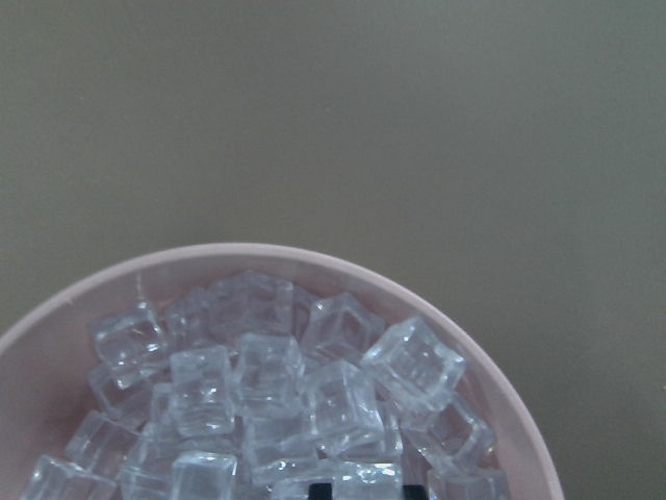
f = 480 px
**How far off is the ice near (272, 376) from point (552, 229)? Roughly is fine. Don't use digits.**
seventeen centimetres

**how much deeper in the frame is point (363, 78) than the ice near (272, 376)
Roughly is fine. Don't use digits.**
eight centimetres

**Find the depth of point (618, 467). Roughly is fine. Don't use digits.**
twenty-four centimetres

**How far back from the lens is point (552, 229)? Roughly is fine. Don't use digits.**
twenty-five centimetres

